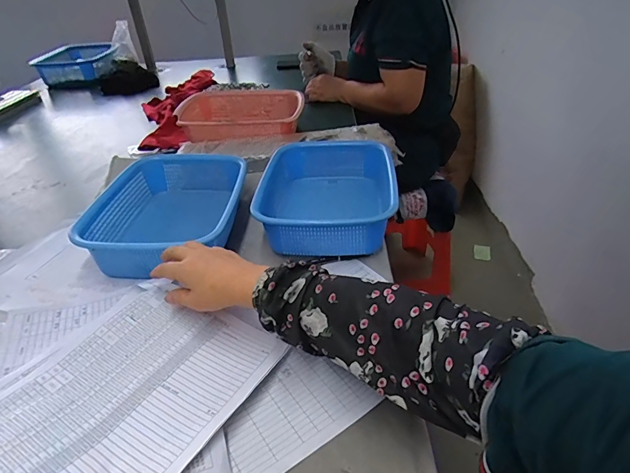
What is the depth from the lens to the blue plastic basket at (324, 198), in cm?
65.9
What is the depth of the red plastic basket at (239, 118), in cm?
97.6
